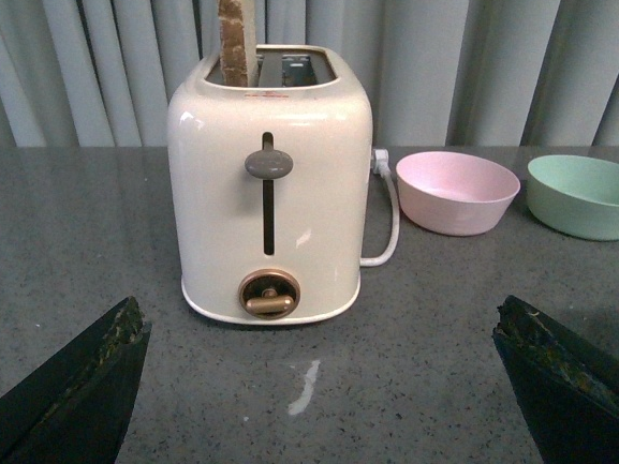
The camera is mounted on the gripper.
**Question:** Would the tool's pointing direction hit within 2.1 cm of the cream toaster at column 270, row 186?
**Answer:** No.

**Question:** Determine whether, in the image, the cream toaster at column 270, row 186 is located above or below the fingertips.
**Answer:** Above.

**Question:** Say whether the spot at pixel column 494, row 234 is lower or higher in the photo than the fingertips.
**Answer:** Higher.

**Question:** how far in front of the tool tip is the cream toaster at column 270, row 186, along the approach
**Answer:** 13.0 cm.

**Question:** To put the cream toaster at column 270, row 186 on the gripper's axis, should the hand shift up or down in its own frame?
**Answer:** Down.

